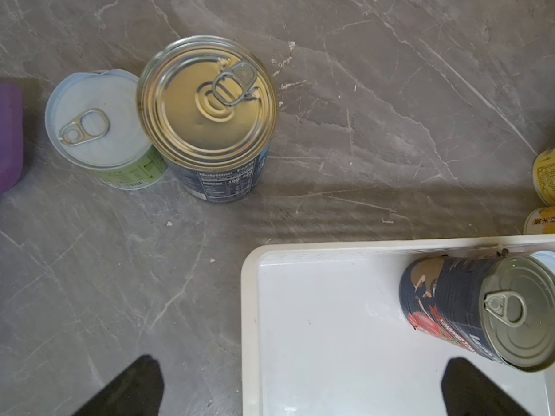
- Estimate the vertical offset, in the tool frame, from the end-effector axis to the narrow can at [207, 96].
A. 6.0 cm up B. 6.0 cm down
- A
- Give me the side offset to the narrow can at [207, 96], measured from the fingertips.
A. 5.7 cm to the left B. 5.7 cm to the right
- A
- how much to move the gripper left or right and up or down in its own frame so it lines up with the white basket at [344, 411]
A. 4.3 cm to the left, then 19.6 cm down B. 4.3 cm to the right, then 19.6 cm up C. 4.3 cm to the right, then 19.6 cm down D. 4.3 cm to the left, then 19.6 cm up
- C
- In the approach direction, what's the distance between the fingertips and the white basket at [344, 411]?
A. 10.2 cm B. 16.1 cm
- A
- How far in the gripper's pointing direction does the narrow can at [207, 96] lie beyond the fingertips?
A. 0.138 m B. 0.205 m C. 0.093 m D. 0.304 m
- A
